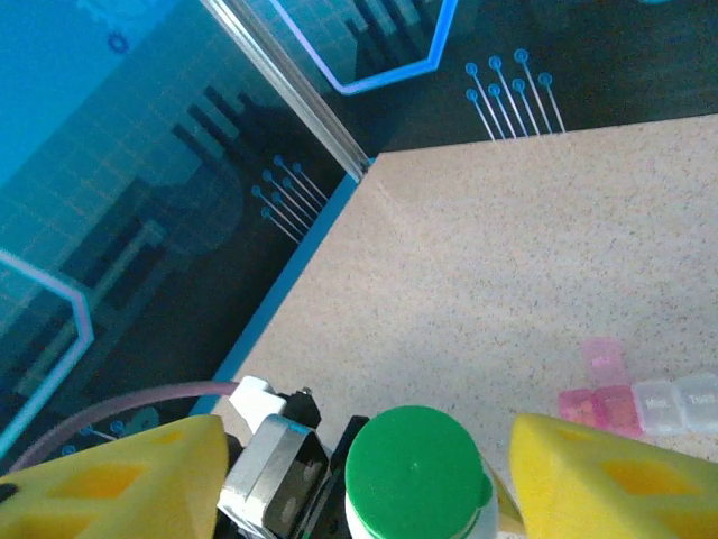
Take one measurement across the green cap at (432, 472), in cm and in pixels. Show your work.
Actual span ≈ 4.1 cm
Opposite edges: (344, 472), (488, 472)
Span in pixels = 488 - 344 = 144 px
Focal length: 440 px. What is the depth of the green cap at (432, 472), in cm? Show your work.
Distance from the camera = focal length · actual span / span in pixels = 440 · 4.1 / 144 = 12.5 cm
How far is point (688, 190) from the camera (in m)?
0.445
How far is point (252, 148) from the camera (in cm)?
78.3
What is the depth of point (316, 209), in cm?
89.0
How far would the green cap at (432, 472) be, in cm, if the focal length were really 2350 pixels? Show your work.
Distance from the camera = focal length · actual span / span in pixels = 2350 · 4.1 / 144 = 66.9 cm
